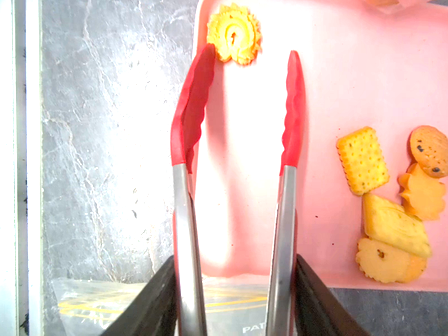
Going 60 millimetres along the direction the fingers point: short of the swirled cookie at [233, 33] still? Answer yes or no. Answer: Yes
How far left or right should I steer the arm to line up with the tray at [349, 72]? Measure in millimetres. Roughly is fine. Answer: 94 millimetres right
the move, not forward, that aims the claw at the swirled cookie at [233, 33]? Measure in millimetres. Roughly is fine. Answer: 3 millimetres left, 106 millimetres up
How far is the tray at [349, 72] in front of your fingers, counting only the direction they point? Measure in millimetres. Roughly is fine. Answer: Approx. 111 millimetres
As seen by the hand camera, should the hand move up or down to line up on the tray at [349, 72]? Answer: Up
